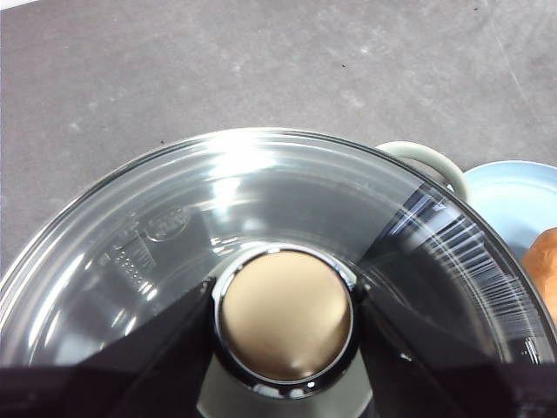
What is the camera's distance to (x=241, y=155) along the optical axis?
0.725 ft

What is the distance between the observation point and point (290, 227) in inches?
9.25

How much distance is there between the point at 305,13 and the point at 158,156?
1.272 ft

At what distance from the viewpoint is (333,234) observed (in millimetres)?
234

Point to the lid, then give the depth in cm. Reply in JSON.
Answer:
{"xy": [262, 226], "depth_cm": 23.3}

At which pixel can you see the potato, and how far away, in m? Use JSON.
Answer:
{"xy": [544, 262], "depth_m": 0.290}

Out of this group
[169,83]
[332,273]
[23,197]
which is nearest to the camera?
[332,273]

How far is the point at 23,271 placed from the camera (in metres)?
0.180

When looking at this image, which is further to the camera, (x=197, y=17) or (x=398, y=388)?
(x=197, y=17)

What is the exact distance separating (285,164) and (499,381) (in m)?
0.175

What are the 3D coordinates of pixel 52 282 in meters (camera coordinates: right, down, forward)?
(-0.107, 0.034, 0.182)

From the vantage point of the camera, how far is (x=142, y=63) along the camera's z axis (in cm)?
45.0

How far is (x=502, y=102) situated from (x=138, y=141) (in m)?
0.395

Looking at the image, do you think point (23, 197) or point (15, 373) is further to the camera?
point (23, 197)

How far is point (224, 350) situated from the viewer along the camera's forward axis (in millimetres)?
113

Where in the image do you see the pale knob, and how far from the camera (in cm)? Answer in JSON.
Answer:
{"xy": [285, 314], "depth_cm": 11.5}

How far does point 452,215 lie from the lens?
0.669ft

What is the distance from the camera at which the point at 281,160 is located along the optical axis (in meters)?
0.223

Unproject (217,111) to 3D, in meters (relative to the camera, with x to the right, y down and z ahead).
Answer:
(-0.072, -0.103, 0.418)

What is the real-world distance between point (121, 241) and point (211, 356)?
10.3cm
